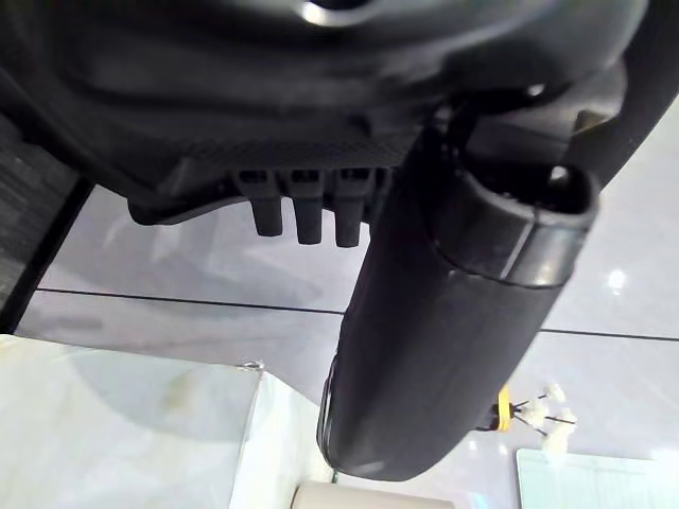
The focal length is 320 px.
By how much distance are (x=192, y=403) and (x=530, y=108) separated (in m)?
0.151

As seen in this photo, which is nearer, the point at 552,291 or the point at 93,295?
the point at 552,291

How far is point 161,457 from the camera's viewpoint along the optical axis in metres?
0.126

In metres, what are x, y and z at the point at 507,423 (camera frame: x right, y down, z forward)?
(0.211, 0.214, 0.445)

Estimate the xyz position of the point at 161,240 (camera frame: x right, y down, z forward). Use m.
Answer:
(-0.413, -0.060, 0.694)

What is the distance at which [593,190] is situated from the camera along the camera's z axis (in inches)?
1.81

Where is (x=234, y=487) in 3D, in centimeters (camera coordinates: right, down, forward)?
(-4.4, 8.1, 11.9)

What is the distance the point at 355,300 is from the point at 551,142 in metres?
0.040

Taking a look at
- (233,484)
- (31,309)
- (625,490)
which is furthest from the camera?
(31,309)

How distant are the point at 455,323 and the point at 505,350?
0.035 ft

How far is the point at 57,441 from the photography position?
0.131m

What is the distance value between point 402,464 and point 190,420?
10.1 cm

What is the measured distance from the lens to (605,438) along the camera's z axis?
0.506m

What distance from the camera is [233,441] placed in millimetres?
127

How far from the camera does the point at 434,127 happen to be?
46 mm

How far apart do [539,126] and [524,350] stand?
0.035 metres

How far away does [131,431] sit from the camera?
132 millimetres

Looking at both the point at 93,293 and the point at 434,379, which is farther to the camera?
the point at 93,293

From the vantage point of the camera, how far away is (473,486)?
1.663 feet

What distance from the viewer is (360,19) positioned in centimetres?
4.0

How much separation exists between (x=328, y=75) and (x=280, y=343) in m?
0.598

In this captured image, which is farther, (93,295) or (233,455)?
(93,295)

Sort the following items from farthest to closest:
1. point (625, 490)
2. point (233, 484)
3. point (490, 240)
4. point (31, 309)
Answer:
point (31, 309), point (625, 490), point (233, 484), point (490, 240)
